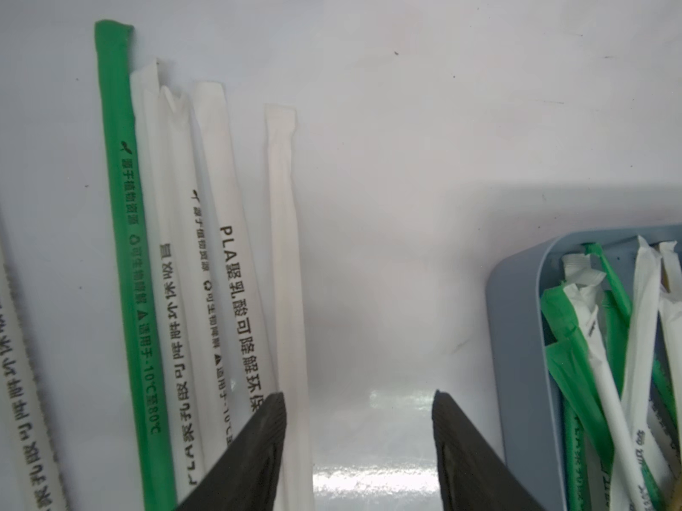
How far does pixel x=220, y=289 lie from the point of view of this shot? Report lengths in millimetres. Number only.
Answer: 131
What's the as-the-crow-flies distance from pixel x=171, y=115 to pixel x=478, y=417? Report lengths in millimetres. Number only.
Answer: 199
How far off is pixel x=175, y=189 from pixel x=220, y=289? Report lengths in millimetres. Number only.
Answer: 45
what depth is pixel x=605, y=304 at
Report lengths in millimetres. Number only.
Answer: 139
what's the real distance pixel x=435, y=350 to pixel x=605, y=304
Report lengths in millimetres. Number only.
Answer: 92
